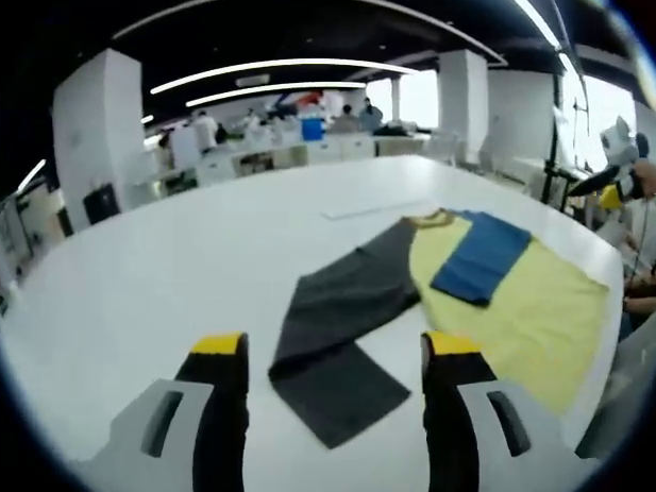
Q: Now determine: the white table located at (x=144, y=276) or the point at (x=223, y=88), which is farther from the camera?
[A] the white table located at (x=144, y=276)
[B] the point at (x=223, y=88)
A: B
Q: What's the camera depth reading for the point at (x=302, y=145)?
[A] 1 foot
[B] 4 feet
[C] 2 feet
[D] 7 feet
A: D
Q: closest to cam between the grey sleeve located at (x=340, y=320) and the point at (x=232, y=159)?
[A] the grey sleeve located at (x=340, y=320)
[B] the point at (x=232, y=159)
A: A
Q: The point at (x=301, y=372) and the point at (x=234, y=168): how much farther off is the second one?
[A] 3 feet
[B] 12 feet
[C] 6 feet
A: C
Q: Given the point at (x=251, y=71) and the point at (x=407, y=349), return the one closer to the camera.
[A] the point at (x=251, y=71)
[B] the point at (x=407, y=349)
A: B
